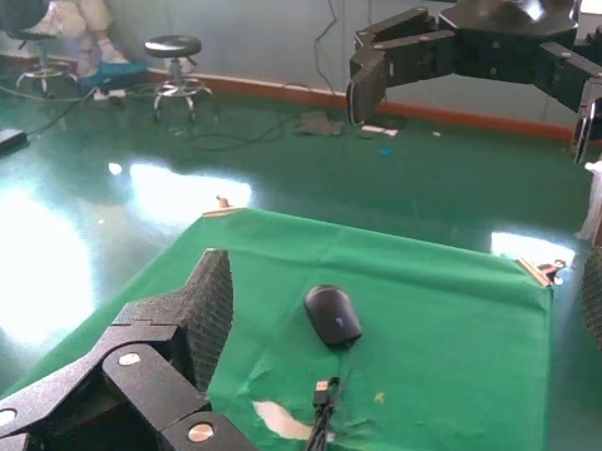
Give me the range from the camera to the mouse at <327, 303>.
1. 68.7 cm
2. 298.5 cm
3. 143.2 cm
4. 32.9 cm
1
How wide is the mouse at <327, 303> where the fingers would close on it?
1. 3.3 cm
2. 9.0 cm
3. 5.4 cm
3
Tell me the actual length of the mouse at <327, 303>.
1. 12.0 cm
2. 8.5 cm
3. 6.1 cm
2
